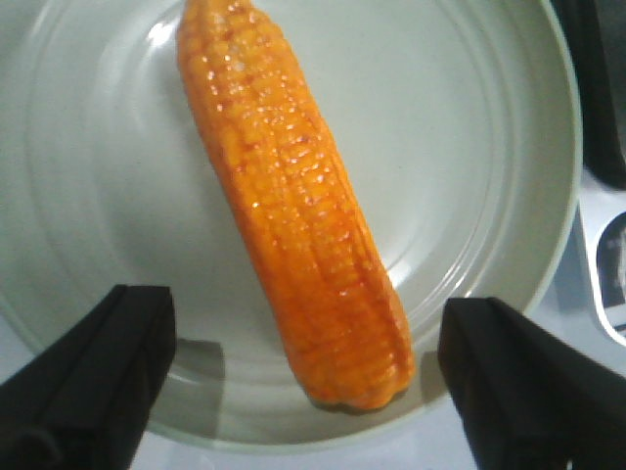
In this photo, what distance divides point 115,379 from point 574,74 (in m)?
0.17

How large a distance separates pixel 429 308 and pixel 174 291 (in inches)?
3.62

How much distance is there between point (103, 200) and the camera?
0.16 m

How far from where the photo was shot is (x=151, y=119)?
0.543 feet

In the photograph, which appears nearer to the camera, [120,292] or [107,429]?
[107,429]

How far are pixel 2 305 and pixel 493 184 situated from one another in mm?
167

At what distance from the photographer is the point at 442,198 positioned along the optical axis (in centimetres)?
18.5

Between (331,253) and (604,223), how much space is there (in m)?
0.11

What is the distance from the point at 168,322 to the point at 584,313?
176 mm

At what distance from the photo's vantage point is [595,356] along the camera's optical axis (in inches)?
7.96

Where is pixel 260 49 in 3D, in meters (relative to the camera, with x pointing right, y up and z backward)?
(-0.015, 0.047, -0.138)

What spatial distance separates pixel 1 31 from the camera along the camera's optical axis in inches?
5.66

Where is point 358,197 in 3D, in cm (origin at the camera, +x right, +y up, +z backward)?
(1.7, 0.6, -18.0)

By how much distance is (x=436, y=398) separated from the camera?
0.16 meters

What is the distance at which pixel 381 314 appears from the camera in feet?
0.46

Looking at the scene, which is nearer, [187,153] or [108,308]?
[108,308]

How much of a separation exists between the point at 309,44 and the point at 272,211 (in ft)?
0.25

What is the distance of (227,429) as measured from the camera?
14.8 cm

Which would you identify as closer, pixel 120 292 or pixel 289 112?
pixel 120 292

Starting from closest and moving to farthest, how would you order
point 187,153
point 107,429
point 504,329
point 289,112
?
point 107,429 → point 504,329 → point 289,112 → point 187,153

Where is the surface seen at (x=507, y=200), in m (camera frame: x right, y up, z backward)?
(0.072, 0.005, -0.180)

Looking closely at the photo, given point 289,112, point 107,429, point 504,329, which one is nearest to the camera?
point 107,429

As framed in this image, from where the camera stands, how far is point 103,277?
0.520ft
